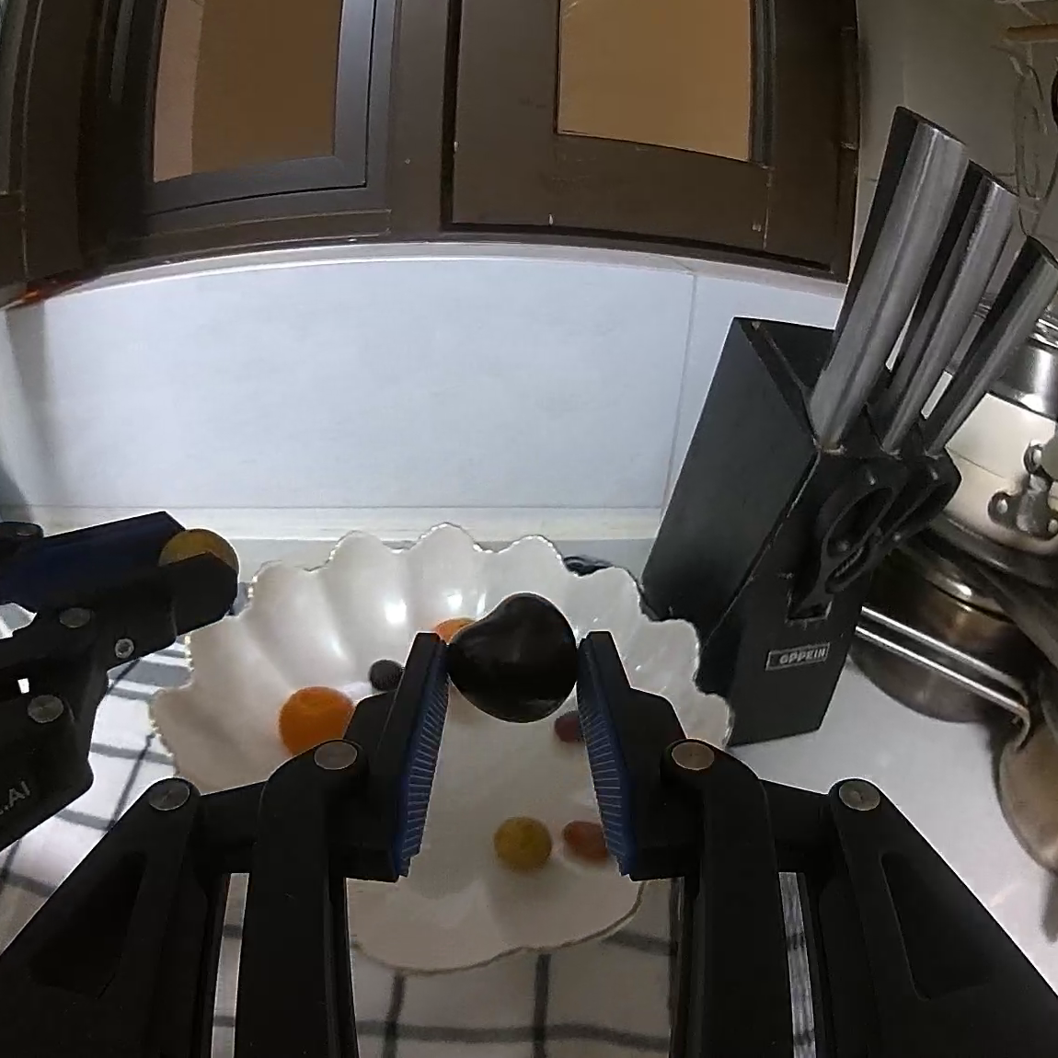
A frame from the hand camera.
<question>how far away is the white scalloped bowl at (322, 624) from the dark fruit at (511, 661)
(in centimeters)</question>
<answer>26.3 cm</answer>
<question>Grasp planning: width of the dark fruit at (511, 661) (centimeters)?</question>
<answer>2.8 cm</answer>
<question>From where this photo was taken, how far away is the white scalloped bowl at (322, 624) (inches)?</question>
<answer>13.5 in</answer>
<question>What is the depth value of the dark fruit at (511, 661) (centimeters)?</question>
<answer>11.5 cm</answer>
